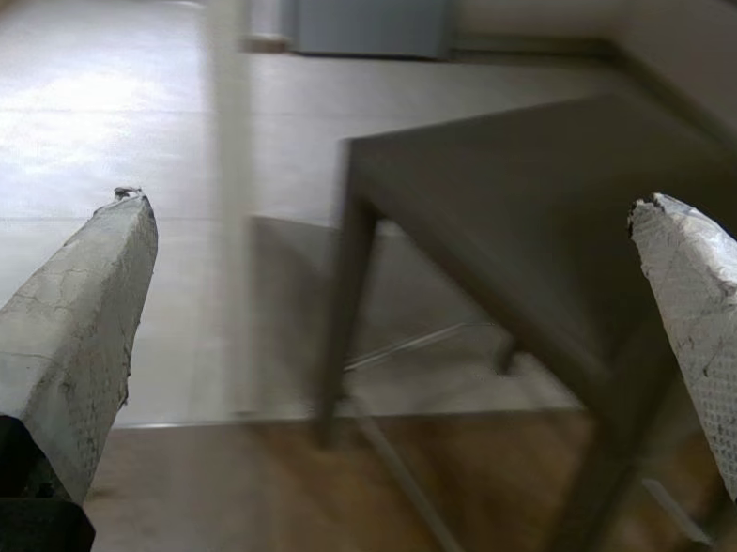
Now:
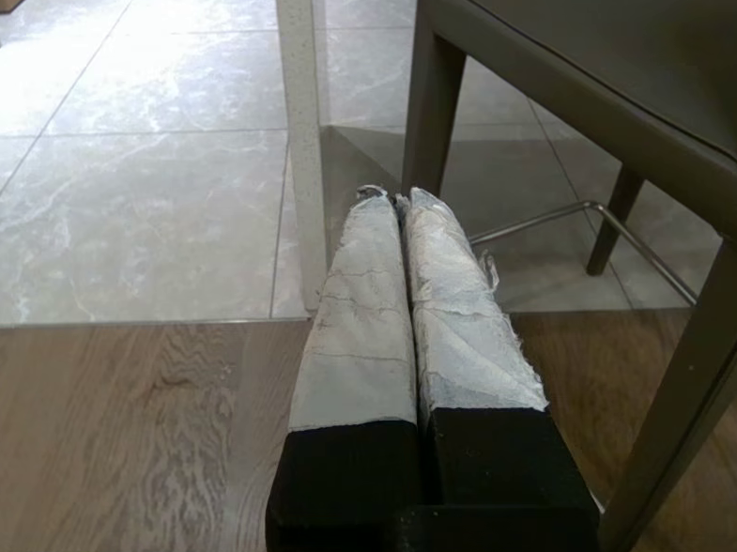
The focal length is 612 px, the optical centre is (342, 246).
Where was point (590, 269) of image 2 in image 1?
[499, 370]
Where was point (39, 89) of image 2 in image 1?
out of view
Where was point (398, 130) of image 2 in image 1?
[324, 223]
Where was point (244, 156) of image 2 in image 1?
[172, 246]
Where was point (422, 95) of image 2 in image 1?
[348, 239]
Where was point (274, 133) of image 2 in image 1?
[203, 222]
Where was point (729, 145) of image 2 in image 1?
[602, 350]
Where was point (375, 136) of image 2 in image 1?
[302, 229]
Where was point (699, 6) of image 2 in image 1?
[583, 191]
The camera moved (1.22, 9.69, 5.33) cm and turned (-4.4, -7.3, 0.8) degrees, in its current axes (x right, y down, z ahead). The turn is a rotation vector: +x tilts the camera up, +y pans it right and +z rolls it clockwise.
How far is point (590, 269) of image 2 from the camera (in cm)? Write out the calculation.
Match in image 1: (499, 370)
Lens distortion: small
Without the rotation = (499, 370) rotated by (4.4, 7.3, -0.8) degrees = (584, 323)
Disparity in y = 323 − 269 = 54 px
Pixels from centre = 323 − 246 = 77 px
Depth = (focal length × move down − pixels from centre × move ahead) / disparity = (612 × 9.69 − 77 × 5.33) / 54 = (5930.28 − 410.41) / 54 = 5519.87 / 54 = 102.2 cm
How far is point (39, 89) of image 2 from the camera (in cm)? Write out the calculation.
Match in image 1: out of view, so can't triangulate
Depth by eye ≈ 157.0 cm
